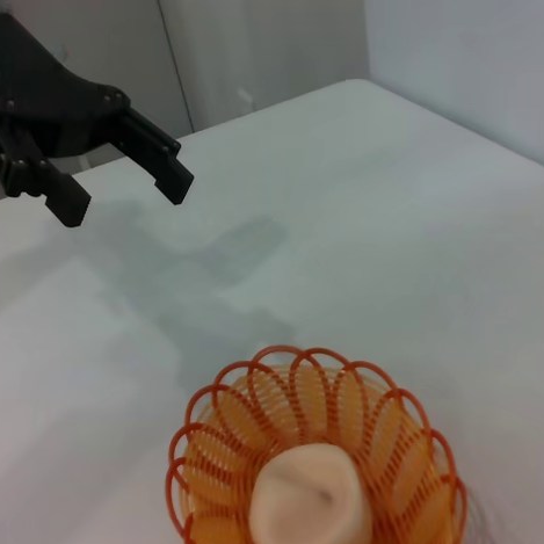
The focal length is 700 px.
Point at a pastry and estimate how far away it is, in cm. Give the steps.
Pixel: (312, 500)
Endpoints: (252, 499), (367, 499)
Size in the image = 367 - 252 = 115 px
Real size ≈ 5.4 cm
Distance from the camera = focal length * real size / size in the image = 700 * 5.4 / 115 = 32.9 cm
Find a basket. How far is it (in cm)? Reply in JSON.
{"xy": [406, 470], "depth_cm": 35.3}
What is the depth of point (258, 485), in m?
0.34
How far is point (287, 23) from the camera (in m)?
1.18
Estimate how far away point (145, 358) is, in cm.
50.4
